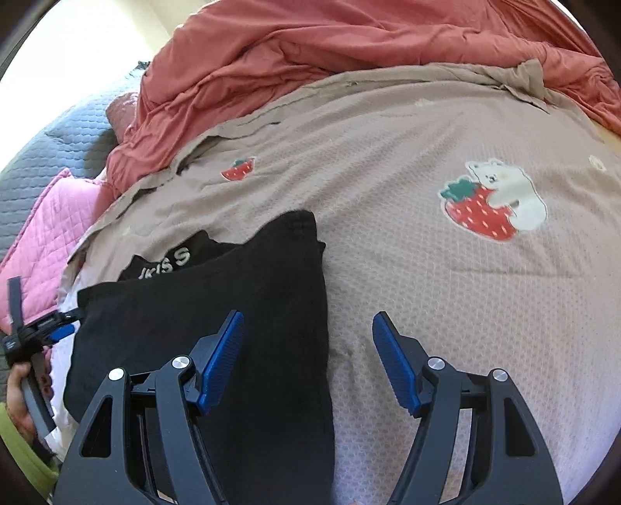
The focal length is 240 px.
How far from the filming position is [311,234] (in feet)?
0.549

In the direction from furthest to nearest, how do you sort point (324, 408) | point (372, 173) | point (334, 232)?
point (372, 173) → point (334, 232) → point (324, 408)

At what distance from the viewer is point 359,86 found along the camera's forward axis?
302 millimetres

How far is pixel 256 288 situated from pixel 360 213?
10.1cm

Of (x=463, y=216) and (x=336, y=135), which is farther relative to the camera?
(x=336, y=135)

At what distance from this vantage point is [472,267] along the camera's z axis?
0.125m

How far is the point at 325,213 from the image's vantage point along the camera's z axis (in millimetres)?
202

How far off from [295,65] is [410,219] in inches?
16.70

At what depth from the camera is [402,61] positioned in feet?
0.912

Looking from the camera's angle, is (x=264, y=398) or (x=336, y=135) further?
(x=336, y=135)

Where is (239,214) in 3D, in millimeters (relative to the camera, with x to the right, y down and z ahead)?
(-76, -45, 253)

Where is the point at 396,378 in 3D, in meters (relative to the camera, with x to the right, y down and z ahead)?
(0.034, 0.048, 0.080)

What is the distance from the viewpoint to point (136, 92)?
697 millimetres

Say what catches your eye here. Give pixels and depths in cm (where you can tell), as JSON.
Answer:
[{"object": "garment", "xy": [233, 295], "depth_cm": 16.1}, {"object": "coral-red duvet", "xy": [349, 51]}, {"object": "beige bedspread", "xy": [388, 253], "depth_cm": 15.8}]

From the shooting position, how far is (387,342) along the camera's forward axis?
0.094 m

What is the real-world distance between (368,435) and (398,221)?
14.5 centimetres

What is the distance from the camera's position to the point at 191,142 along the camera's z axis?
40.0 centimetres
